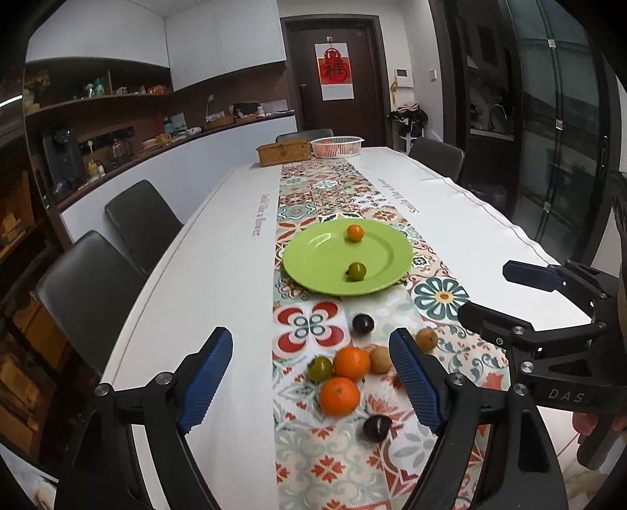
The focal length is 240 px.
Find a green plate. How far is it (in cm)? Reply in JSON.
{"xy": [316, 259], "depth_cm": 41.5}
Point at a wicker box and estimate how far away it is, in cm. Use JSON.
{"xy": [290, 151], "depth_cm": 105.7}
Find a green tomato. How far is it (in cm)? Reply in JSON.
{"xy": [321, 367], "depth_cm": 23.4}
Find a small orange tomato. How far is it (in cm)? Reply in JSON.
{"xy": [356, 232], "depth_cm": 42.8}
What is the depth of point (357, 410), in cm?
21.0
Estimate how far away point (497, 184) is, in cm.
184.4
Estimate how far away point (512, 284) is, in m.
0.300
